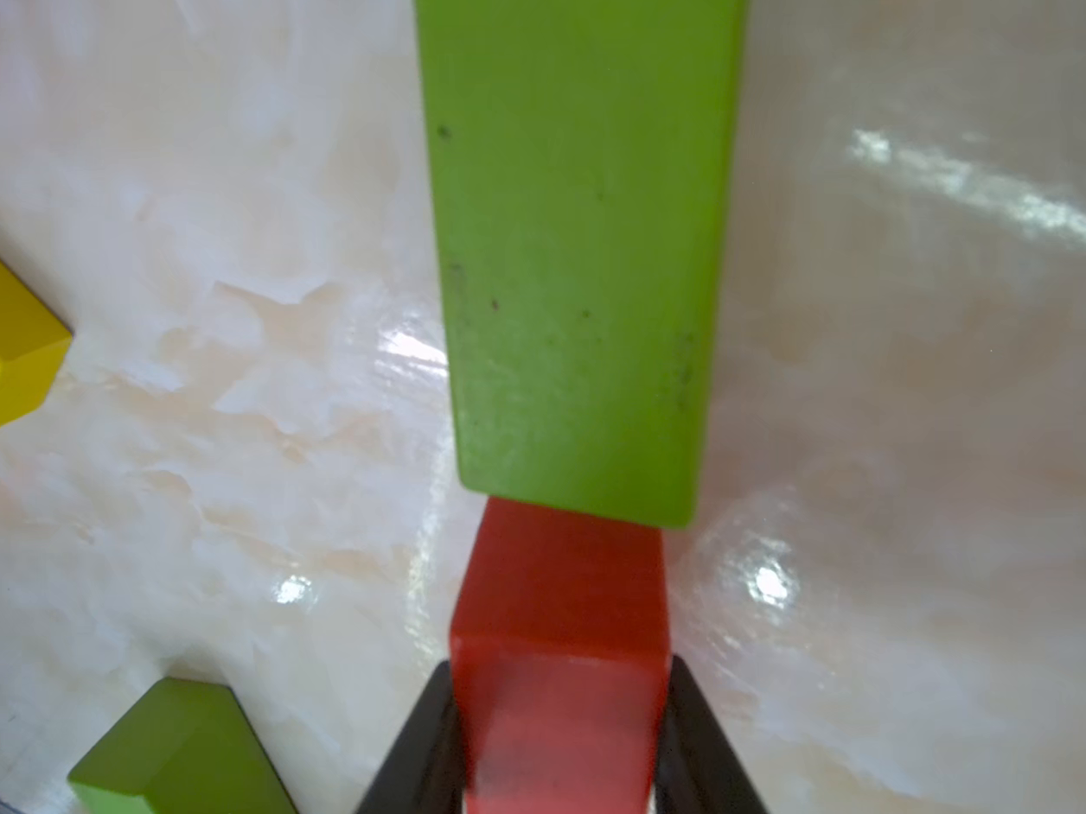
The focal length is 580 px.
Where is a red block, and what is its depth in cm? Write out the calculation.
Position in the image: (533, 734)
Endpoints: (454, 682), (661, 715)
Size in the image = sqrt((661 - 454)**2 + (715 - 682)**2) = 210 px
Actual size ~ 2.8 cm
Depth = focal length * actual size / size in the image = 580 * 2.8 / 210 = 7.7 cm
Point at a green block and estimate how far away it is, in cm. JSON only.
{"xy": [181, 792], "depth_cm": 15.3}
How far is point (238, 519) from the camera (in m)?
0.14
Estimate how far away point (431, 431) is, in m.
0.11
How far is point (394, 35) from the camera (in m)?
0.09
